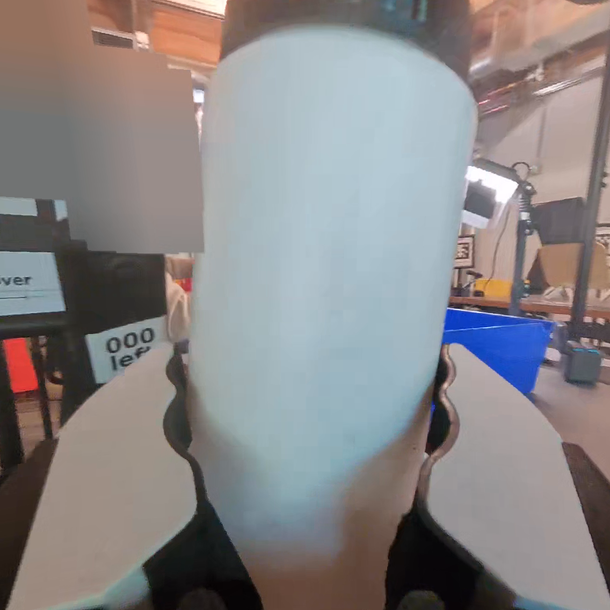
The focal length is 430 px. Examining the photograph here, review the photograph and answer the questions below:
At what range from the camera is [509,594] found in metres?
0.06

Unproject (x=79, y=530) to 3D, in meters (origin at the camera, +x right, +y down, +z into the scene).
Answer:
(-0.036, 0.037, 0.065)

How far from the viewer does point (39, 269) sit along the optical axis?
493mm

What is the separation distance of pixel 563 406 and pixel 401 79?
582 mm

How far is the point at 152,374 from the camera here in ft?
0.35

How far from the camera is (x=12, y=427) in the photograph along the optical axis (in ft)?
1.62

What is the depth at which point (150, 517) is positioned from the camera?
0.220 feet

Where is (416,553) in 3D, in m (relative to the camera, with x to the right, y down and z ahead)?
(0.020, 0.044, 0.070)

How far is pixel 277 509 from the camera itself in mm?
99

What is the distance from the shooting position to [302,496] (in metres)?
0.10

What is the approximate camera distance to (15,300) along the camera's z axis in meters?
0.47

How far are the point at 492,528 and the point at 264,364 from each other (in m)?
0.06

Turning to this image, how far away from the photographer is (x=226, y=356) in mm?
100

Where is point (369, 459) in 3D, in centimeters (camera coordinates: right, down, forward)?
(1.6, 3.9, 10.0)
